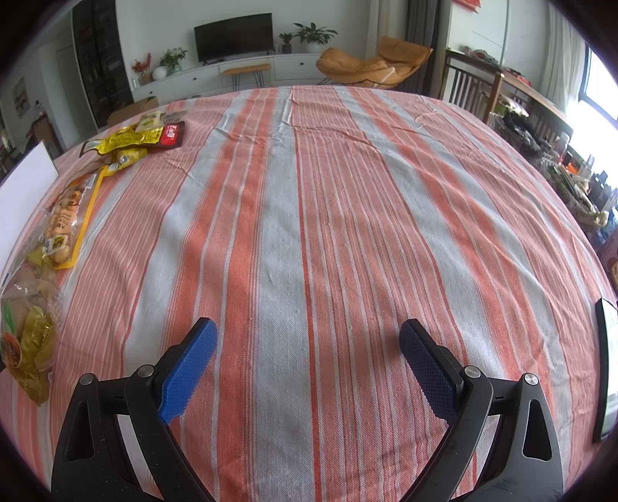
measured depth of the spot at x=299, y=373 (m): 0.11
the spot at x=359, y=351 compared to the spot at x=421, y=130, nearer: spot at x=359, y=351
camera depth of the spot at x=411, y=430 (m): 0.09
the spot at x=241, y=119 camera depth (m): 0.29
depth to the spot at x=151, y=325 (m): 0.12
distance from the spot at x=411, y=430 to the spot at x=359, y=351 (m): 0.05
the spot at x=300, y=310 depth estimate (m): 0.13
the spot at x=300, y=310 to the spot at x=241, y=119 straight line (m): 0.29
